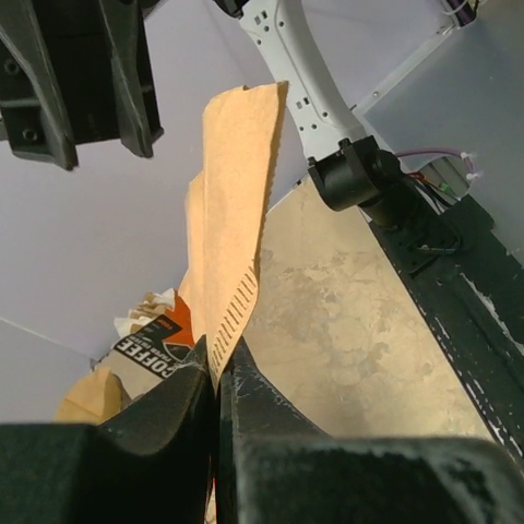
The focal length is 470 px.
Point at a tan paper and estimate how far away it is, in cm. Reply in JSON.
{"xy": [242, 115], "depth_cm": 10.5}
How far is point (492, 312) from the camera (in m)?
0.470
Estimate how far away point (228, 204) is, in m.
0.107
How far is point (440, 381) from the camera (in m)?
0.481
